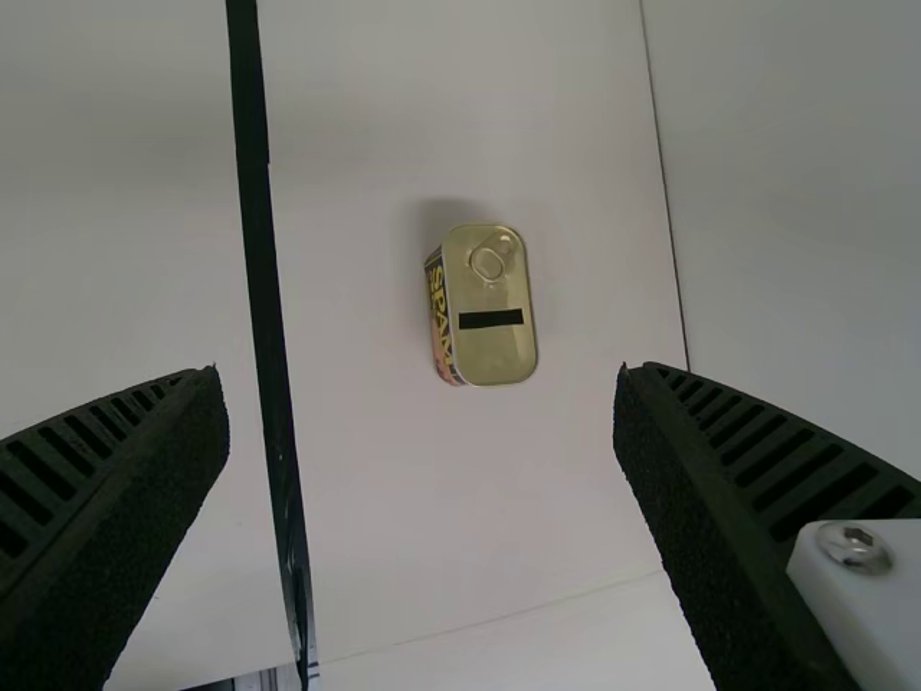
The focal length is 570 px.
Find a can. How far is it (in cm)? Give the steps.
Pixel: (484, 344)
Edges: (473, 225), (487, 385)
Span in pixels = √((487 − 473)² + (385 − 225)²) = 161 px
True span ≈ 9.8 cm
Distance = focal length × true span ÷ span in pixels = 570 × 9.8 ÷ 161 = 34.7 cm
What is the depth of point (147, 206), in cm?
33.1
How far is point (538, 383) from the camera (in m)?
0.40
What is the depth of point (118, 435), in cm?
9.1
